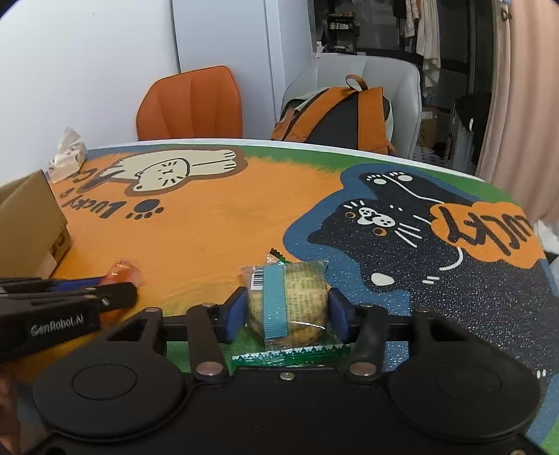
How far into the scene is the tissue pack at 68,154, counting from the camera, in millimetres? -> I'd estimate 448 millimetres.
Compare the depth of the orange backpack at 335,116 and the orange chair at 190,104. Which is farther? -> The orange chair, by depth.
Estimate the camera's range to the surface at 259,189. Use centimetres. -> I'd estimate 29.8 centimetres.
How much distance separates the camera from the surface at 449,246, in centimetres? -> Around 19.9 centimetres.
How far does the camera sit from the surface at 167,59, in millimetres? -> Estimated at 944 millimetres.
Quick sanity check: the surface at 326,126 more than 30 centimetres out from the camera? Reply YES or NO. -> YES.
